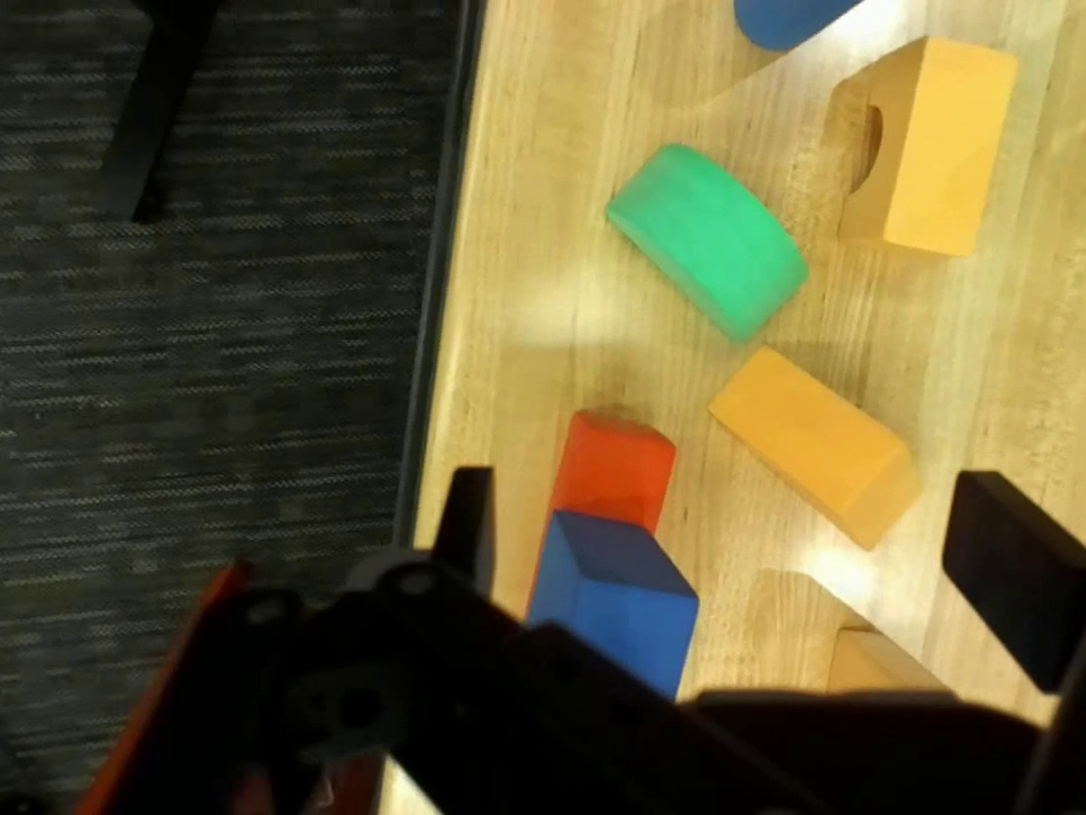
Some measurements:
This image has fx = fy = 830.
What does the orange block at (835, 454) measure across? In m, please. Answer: Around 0.039 m.
